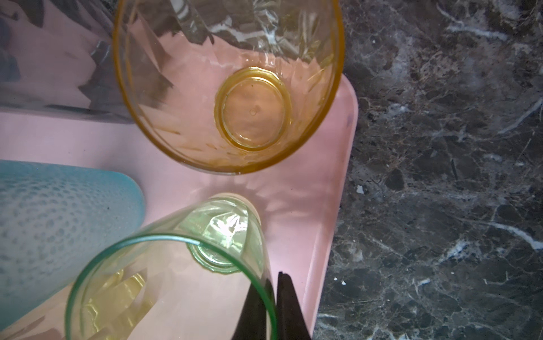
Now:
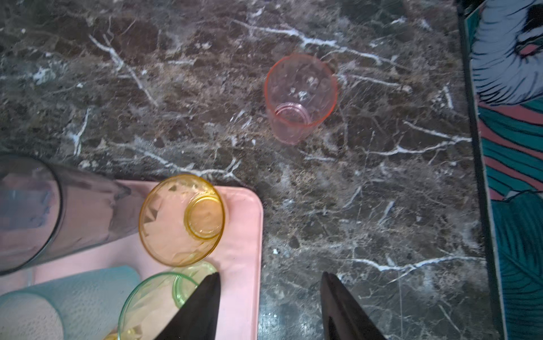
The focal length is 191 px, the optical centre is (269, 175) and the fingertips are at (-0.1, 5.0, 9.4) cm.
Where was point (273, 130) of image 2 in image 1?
out of view
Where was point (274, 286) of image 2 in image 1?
[350, 242]
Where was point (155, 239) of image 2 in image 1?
[162, 118]
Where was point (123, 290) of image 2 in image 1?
[111, 207]
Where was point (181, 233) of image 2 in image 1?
[207, 125]
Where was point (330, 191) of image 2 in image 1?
[481, 100]
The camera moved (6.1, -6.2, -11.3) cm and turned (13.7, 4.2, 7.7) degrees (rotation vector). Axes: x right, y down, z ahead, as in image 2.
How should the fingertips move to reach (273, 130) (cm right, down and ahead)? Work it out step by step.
In image 1: out of view, so can't triangulate
Depth: about 28.6 cm
Right of the camera: about 0.7 cm
Down from the camera: about -6.3 cm
Offset = (right, down, depth) - fingertips = (0.7, -6.3, 28.6) - (-0.1, 5.0, 9.4) = (0.8, -11.3, 19.2) cm
Between the fingers? no
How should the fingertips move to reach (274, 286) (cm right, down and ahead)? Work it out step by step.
In image 1: (350, 242)
Lens distortion: small
Without the rotation = (350, 242) rotated by (-13.7, -4.2, -7.7) degrees = (354, 284)
Shift in x = 354 - 274 = 80 px
Pixels from centre = 354 - 269 = 85 px
Depth = (focal length * move right - pixels from centre * move ahead) / shift = (191 * 6.1 - 85 * (-11.3)) / 80 = (1165.1 - (-960.5)) / 80 = 2125.6 / 80 = 26.6 cm
Right of the camera: about 0.8 cm
Down from the camera: about 14.4 cm
Offset = (right, down, depth) - fingertips = (0.8, 14.4, 26.6) - (-0.1, 5.0, 9.4) = (0.9, 9.4, 17.2) cm
Between the fingers? no
